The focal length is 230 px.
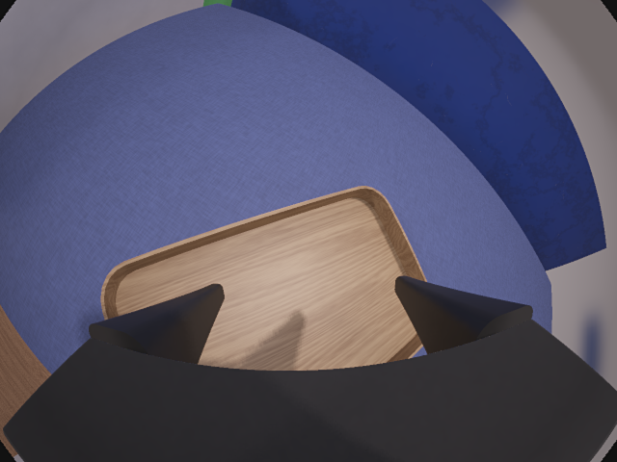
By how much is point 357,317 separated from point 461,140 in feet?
1.670

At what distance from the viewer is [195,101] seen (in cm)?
20.2

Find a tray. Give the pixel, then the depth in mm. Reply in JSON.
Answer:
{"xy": [289, 285], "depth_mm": 174}

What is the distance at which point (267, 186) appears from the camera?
19.9cm

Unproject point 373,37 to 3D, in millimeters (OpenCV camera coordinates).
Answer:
(134, -401, 348)

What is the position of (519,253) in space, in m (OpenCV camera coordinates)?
(0.509, 0.055, 0.395)

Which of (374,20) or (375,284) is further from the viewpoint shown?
(374,20)

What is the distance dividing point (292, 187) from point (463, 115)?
0.463 m

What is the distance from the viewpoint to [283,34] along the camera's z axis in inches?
12.72

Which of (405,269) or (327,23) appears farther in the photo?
(327,23)

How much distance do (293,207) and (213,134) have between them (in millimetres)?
112

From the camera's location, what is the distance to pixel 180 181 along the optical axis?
0.170 m

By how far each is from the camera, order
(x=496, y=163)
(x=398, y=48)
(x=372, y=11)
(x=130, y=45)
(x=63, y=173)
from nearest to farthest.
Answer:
(x=63, y=173) → (x=130, y=45) → (x=372, y=11) → (x=398, y=48) → (x=496, y=163)

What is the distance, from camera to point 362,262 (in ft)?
0.676

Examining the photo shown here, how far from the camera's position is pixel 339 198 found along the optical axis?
211 millimetres

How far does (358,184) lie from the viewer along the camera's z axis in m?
0.242

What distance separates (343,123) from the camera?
272 millimetres

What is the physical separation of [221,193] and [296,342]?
132 millimetres
